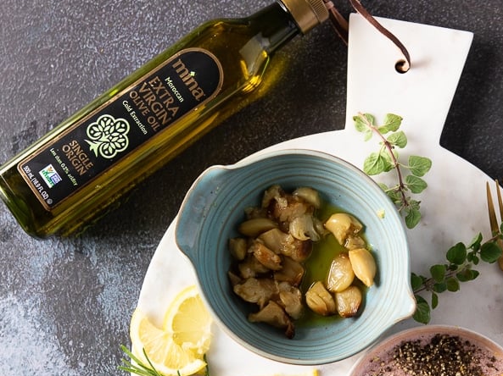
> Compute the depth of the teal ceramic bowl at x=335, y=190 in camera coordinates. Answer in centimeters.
Depth: 68 centimeters.
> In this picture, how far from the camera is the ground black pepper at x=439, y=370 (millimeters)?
About 692 millimeters.
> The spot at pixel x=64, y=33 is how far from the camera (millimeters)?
Estimated at 769 millimeters.
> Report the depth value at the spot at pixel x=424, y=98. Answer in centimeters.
Roughly 72 centimeters from the viewpoint.
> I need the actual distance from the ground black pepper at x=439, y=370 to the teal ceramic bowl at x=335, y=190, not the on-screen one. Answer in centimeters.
I'd say 14 centimeters.
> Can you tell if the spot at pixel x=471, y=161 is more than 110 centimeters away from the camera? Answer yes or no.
No.
